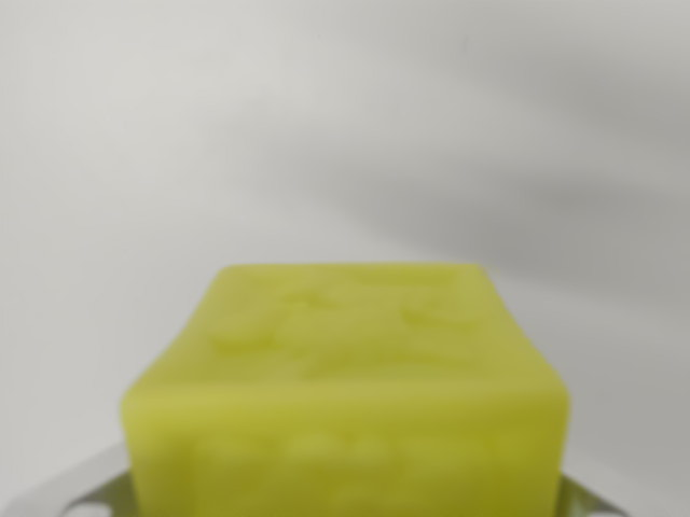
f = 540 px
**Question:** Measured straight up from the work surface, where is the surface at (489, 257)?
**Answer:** 0.000 metres.

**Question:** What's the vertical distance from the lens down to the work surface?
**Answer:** 0.297 metres.

